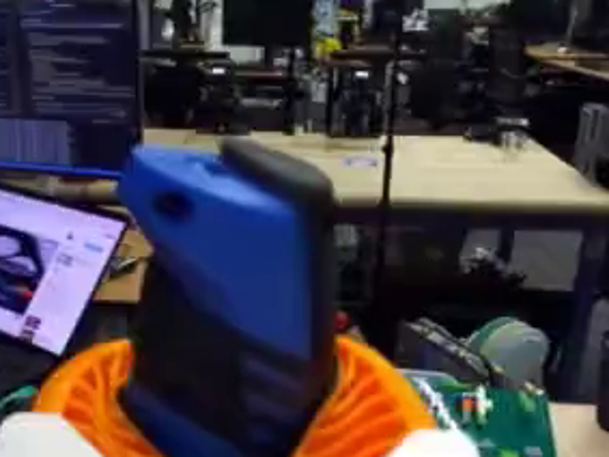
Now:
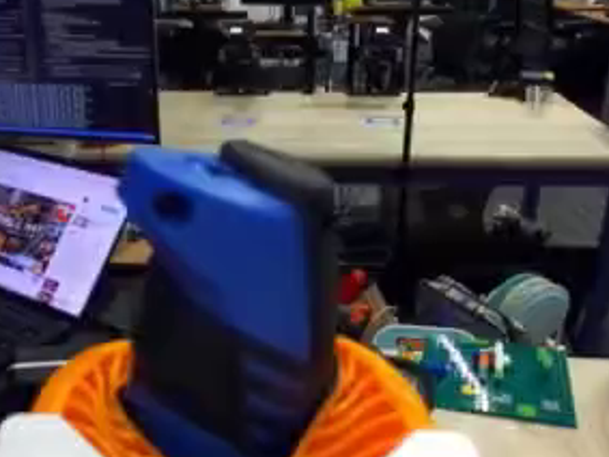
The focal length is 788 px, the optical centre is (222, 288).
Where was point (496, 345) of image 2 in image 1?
[478, 389]
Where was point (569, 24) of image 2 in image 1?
[541, 72]
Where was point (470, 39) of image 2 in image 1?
[445, 85]
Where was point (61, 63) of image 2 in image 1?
[45, 100]
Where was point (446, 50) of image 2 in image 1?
[423, 95]
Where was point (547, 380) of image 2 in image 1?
[529, 425]
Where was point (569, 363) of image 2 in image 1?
[550, 407]
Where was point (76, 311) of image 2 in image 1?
[58, 350]
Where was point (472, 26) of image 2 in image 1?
[447, 72]
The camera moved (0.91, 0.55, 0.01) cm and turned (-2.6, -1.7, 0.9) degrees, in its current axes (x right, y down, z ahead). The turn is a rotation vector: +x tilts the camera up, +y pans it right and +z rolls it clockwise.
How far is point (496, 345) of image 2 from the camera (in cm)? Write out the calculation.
Match in image 1: (478, 389)
Lens distortion: small
With the camera's turn undone = (478, 389) rotated by (2.6, 1.7, -0.9) degrees = (504, 349)
Disparity in x = 504 − 496 = 8 px, too small to triangulate
Depth by eye ≈ 92.1 cm
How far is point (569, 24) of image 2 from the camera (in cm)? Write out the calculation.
Match in image 1: (541, 72)
Lens distortion: small
With the camera's turn undone = (541, 72) rotated by (2.6, 1.7, -0.9) degrees = (569, 25)
Disparity in y = 25 − 24 = 1 px, too small to triangulate
Depth by eye ≈ 468.4 cm
